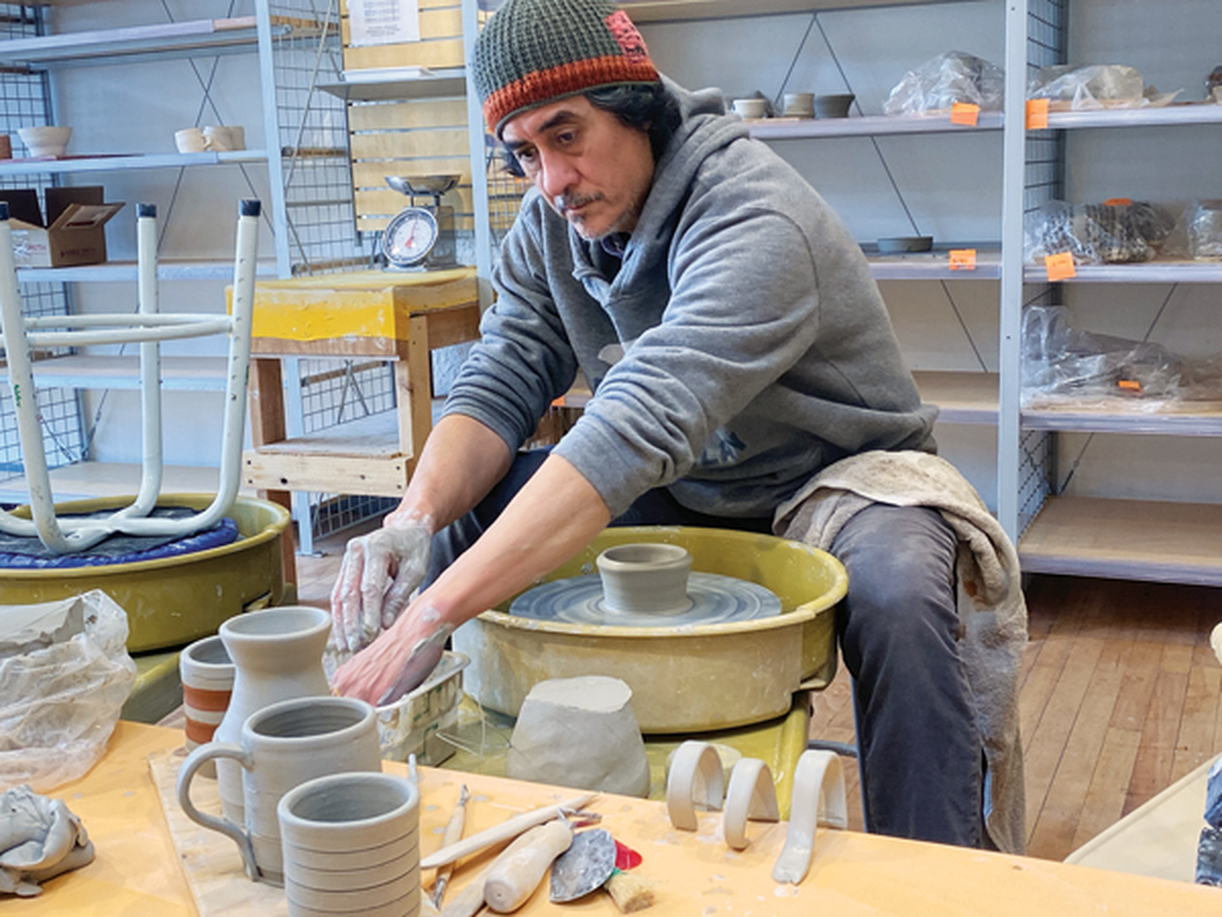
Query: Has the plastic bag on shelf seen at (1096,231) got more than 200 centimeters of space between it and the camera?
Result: yep
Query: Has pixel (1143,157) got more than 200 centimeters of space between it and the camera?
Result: yep
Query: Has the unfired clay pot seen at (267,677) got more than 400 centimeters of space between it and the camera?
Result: nope
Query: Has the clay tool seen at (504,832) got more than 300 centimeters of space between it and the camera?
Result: nope
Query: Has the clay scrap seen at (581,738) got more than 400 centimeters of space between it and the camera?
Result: nope
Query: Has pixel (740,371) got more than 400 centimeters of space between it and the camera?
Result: nope
